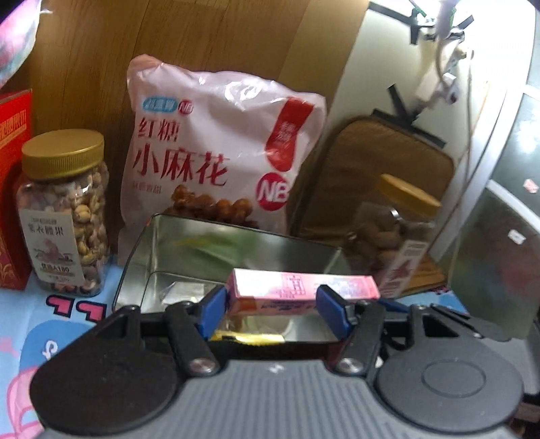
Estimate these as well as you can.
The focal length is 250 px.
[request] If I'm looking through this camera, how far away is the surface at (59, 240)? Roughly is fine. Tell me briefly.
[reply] Looks like 16 centimetres.
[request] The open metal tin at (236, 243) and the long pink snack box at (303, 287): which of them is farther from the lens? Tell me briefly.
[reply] The open metal tin is the farther one.
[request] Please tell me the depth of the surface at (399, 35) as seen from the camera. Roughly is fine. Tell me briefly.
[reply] Maybe 26 centimetres.
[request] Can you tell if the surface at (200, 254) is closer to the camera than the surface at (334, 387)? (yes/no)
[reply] no
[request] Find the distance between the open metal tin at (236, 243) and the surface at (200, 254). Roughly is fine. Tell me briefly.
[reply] Roughly 4 centimetres in a straight line.
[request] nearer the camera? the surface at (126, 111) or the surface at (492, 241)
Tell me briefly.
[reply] The surface at (126, 111) is closer to the camera.
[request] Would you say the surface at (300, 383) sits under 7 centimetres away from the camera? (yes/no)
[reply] yes
